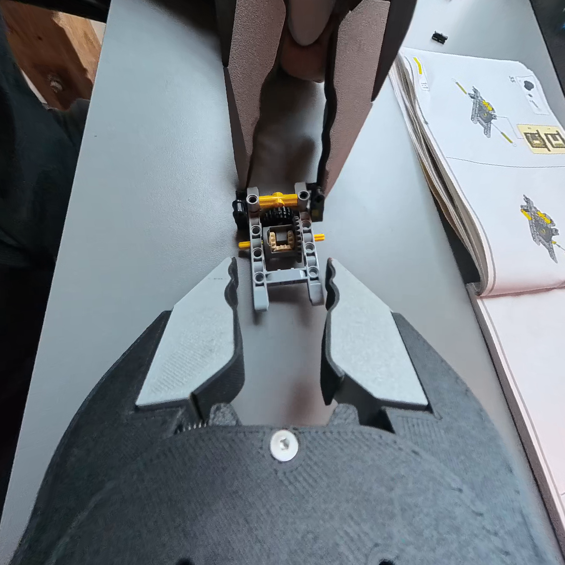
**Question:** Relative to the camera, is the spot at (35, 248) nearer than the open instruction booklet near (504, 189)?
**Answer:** yes

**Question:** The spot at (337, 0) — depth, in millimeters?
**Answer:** Its depth is about 133 millimeters.

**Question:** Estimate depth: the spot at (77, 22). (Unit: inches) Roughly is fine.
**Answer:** Close to 27 inches.

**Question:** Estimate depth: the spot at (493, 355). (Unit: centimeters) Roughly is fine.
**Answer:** It's about 17 centimeters away.

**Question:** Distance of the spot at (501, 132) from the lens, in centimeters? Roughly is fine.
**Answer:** Estimated at 24 centimeters.

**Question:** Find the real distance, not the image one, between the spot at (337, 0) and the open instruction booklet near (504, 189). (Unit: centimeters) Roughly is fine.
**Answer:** roughly 20 centimeters

